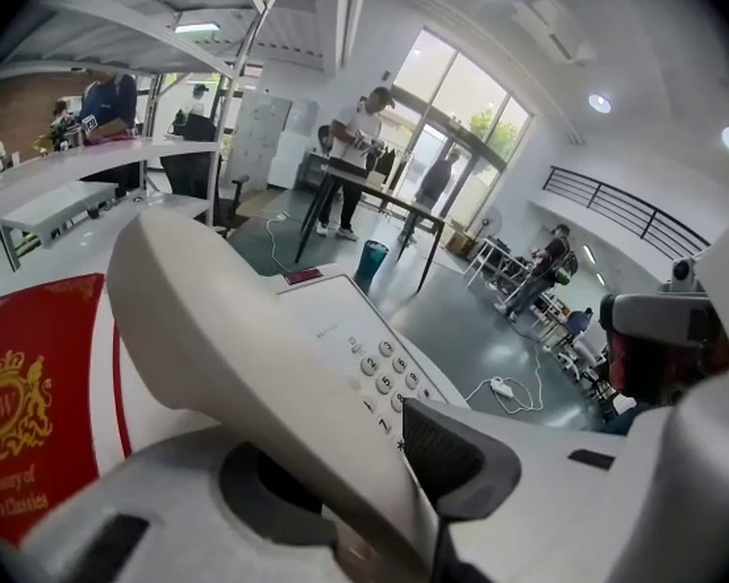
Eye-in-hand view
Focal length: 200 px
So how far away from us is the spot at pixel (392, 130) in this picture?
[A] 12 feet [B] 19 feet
A
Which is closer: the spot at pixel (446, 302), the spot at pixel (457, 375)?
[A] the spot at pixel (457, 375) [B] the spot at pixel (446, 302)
A
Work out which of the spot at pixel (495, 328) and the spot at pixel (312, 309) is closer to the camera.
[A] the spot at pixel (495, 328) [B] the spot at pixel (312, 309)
B
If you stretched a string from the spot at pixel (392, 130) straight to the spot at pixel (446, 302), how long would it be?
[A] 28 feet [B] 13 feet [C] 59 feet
B
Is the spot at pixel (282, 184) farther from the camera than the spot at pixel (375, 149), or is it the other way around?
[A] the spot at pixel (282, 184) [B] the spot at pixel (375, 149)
A
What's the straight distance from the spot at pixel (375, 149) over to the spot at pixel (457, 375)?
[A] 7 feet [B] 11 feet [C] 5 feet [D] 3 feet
A
